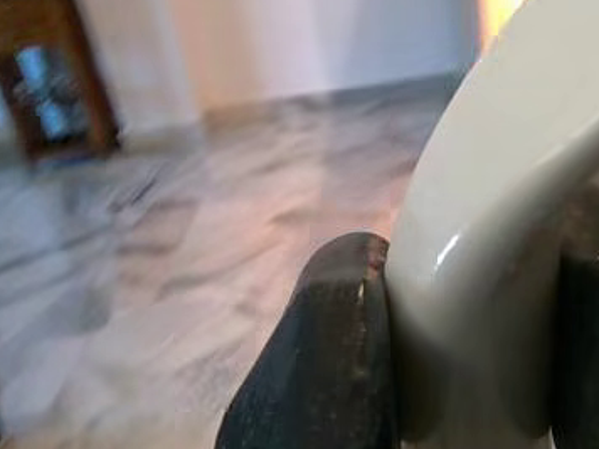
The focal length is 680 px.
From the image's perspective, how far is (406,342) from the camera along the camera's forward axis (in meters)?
0.07

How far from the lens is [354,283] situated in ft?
0.25

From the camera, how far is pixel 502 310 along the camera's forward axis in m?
0.07

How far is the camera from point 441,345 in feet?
0.23

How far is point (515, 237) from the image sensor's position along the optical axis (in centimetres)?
6.2

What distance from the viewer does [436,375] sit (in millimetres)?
73

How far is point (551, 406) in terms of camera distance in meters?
0.08

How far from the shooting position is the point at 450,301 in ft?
0.22
